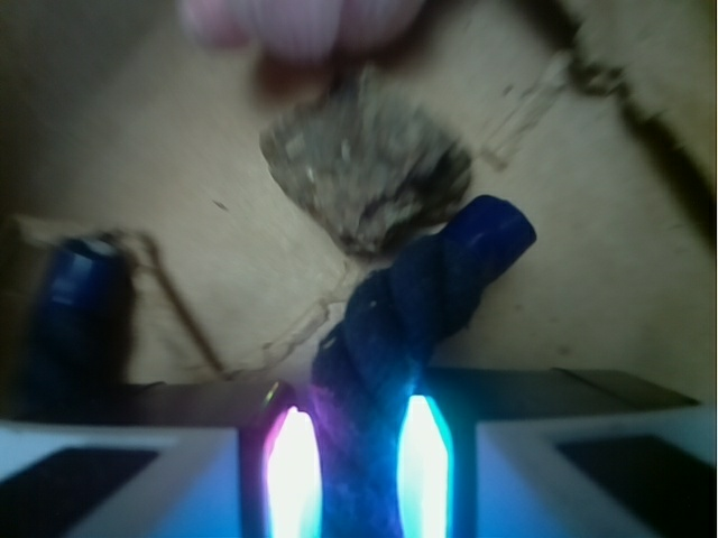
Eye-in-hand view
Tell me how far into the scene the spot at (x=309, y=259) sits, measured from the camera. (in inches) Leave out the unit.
3.5

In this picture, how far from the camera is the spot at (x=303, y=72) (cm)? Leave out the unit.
9.0

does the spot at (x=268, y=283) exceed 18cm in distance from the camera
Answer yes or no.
no

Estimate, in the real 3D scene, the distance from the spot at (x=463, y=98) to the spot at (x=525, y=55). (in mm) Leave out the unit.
19

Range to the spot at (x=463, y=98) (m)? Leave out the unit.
0.087

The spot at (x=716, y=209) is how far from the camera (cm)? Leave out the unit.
7.7

